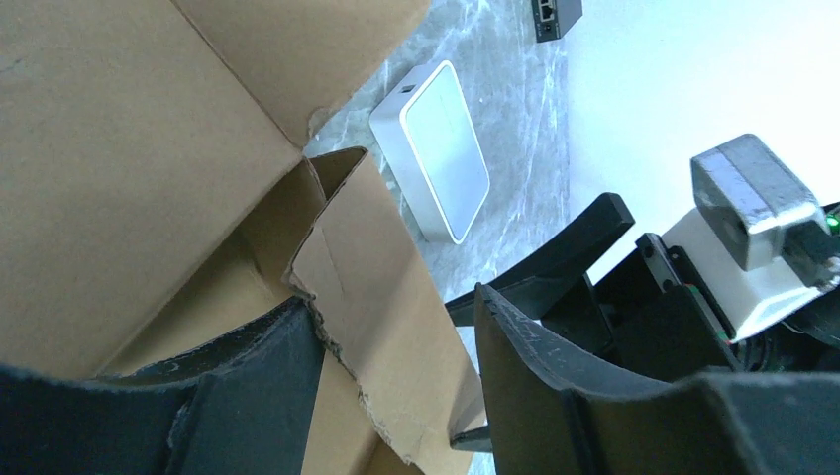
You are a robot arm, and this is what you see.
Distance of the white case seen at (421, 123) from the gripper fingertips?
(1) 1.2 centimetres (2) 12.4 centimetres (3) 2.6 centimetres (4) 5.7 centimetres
(2) 12.4 centimetres
